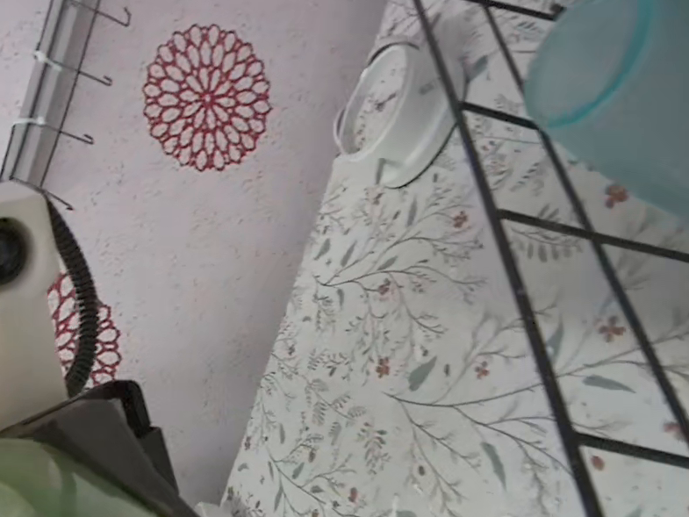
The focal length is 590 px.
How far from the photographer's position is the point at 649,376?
0.359 meters

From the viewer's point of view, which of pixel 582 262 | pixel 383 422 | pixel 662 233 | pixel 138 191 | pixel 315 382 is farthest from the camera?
pixel 138 191

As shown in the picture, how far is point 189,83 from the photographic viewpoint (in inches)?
29.88

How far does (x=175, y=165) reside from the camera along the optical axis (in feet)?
2.463

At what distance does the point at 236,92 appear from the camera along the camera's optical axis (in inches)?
31.14

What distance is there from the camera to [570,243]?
1.431 ft

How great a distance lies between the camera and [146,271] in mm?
731

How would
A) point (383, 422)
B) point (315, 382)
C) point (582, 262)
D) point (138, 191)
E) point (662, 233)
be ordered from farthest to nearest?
1. point (138, 191)
2. point (315, 382)
3. point (383, 422)
4. point (582, 262)
5. point (662, 233)

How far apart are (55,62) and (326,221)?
364 mm

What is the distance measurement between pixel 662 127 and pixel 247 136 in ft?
1.905

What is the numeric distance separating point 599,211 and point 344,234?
297 millimetres

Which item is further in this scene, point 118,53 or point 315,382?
point 118,53

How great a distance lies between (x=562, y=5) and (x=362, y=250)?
23.7 centimetres

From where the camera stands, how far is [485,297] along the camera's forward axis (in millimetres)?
477

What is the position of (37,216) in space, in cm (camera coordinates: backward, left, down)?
(-15.8, 8.8, -1.3)

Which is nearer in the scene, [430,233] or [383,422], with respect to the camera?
[383,422]

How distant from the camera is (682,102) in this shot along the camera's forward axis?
0.276 metres

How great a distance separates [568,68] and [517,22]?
0.979 feet

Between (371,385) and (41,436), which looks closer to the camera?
(41,436)

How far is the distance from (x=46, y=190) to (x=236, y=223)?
252mm

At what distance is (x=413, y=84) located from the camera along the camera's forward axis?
0.575 m

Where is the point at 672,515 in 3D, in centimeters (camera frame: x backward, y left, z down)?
(-32.4, -14.1, 11.3)

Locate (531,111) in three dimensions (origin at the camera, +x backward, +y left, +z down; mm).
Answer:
(-306, -73, -57)
